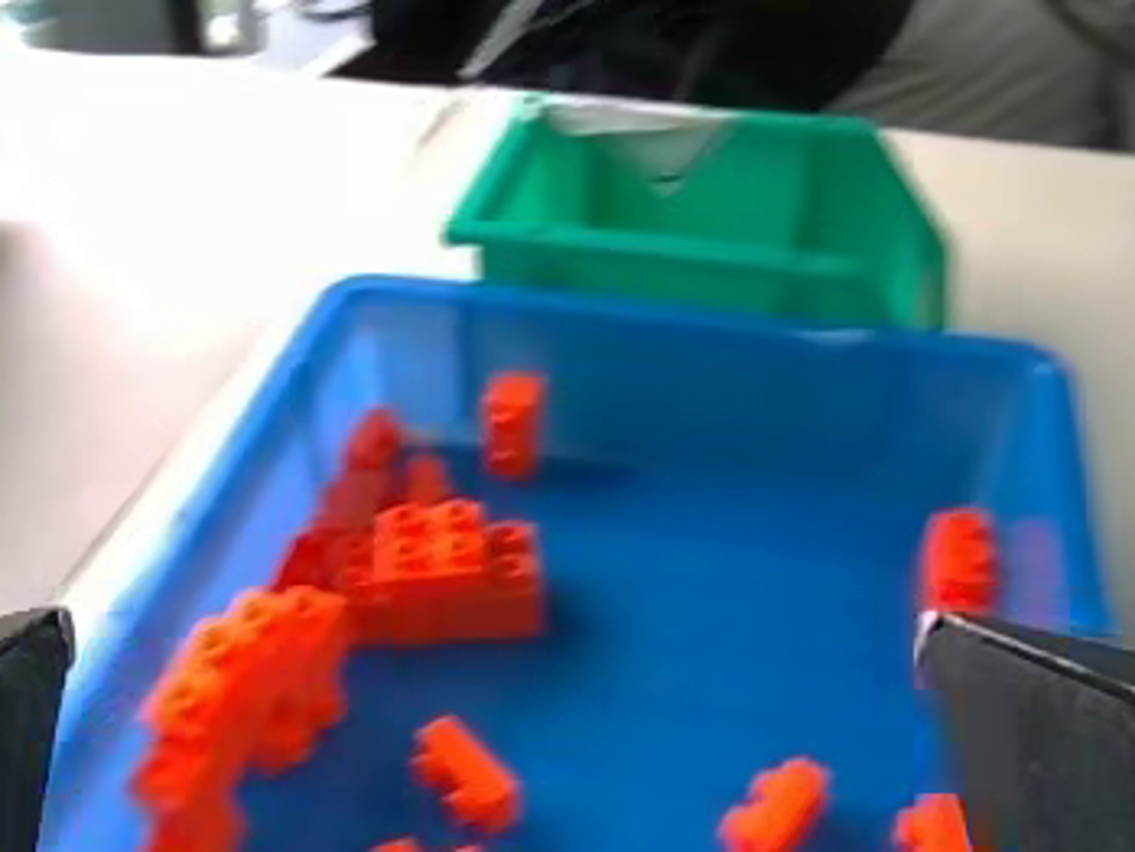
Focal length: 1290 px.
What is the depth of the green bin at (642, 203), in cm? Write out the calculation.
Real size ≈ 16.7 cm
Endpoints: (470, 188), (933, 229)
Apparent size = √((933 − 470)² + (229 − 188)²) = 465 px
Distance = focal length × real size / apparent size = 1290 × 16.7 / 465 = 46.3 cm
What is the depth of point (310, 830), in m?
0.333
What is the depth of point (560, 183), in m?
0.496
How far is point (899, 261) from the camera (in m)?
0.462
